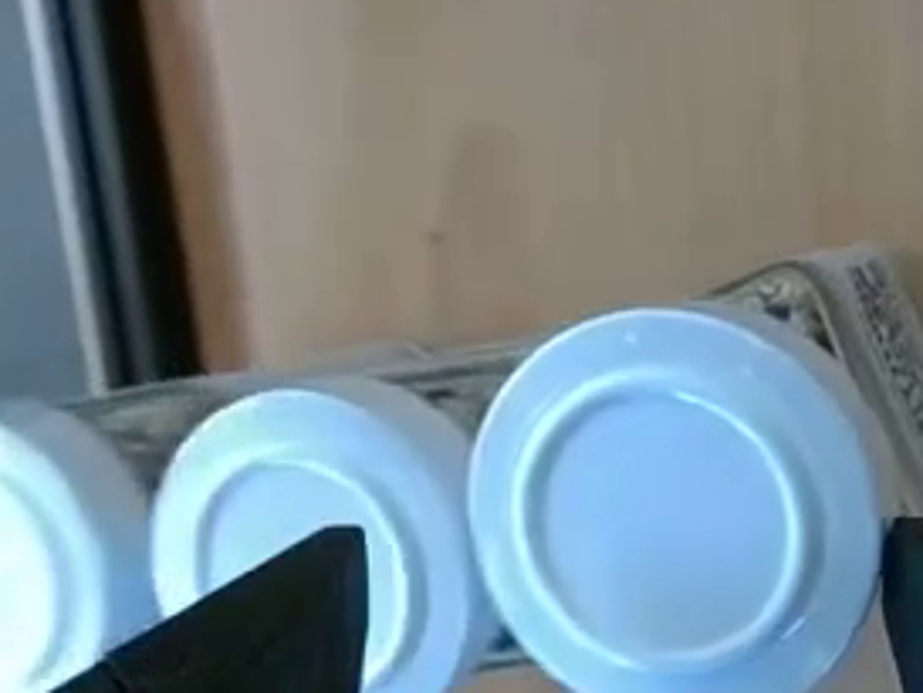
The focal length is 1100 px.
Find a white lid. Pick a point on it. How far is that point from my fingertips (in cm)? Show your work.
Where the fingertips would meet: pixel (636, 569), depth ~ 11.0 cm
White lid: pixel (319, 454), depth ~ 12.4 cm
Forward = object depth - fingertip depth = 12.4 - 11.0 = 1.4 cm
Right of the fingertips ~ -3.4 cm
Down from the fingertips ~ -1.0 cm
Distance = sqrt(forward**2 + right**2 + down**2) = sqrt(1.4**2 + (-3.4)**2 + (-1.0)**2) = 3.8 cm
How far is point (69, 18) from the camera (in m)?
0.30
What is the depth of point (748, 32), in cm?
20.5
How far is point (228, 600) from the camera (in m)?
0.08
